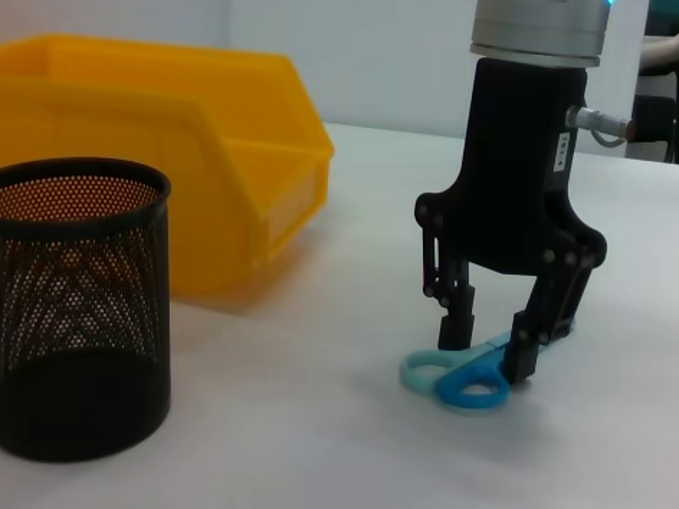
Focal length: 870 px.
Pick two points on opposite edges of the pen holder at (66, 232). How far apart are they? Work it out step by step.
Actual size ≈ 12.9 cm
Edges: (65, 160), (65, 460)
Apparent size = 460 - 160 = 300 px
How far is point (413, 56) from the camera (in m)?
0.854
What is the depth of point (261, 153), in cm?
58.0
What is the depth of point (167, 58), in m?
0.590
